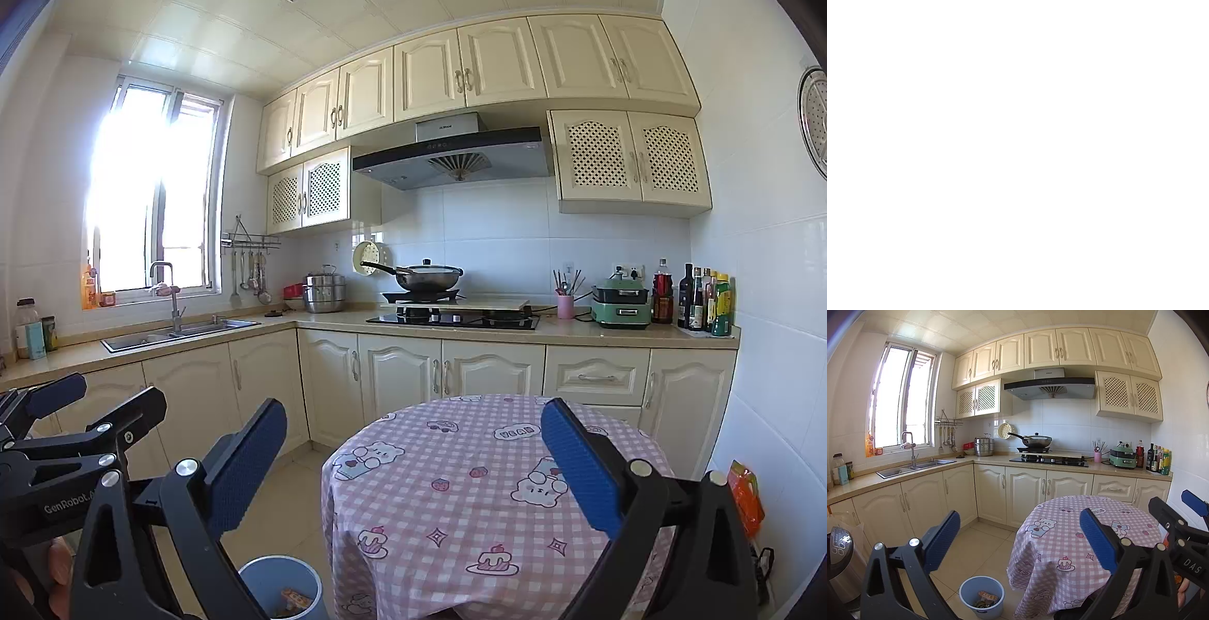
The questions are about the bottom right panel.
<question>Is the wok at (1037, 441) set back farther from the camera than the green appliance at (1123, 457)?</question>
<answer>Yep</answer>
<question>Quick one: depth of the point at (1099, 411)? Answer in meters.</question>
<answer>Looks like 1.250 m.</answer>
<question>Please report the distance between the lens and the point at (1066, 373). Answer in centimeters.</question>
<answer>130.5 cm, roughly.</answer>
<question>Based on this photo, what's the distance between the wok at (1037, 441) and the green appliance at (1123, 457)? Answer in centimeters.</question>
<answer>I'd say 87.8 cm.</answer>
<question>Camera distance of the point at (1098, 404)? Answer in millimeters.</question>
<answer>1221 mm, roughly.</answer>
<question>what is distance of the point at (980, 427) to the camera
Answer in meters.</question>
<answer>The point at (980, 427) sits about 2.170 m away.</answer>
